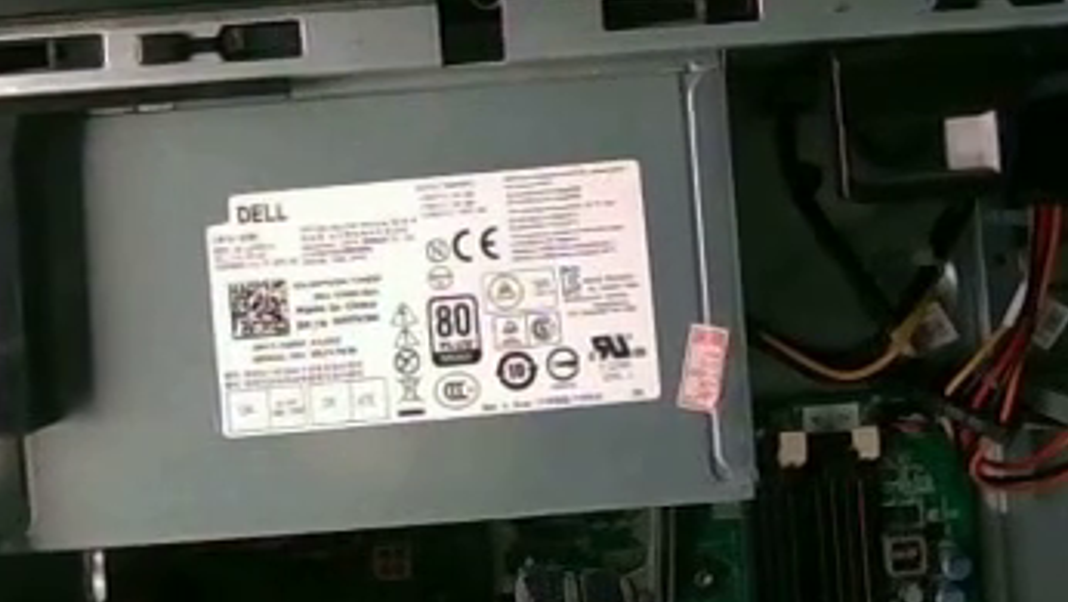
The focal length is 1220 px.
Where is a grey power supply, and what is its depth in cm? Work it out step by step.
Pixel: (393, 304)
Edges: (90, 323), (736, 275)
Apparent span = √((736 - 90)² + (323 - 275)²) = 648 px
Real span ≈ 11.5 cm
Depth = focal length × real span / apparent span = 1220 × 11.5 / 648 = 21.7 cm
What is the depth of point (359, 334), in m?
0.216
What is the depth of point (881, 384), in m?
0.356
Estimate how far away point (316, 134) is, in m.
0.217
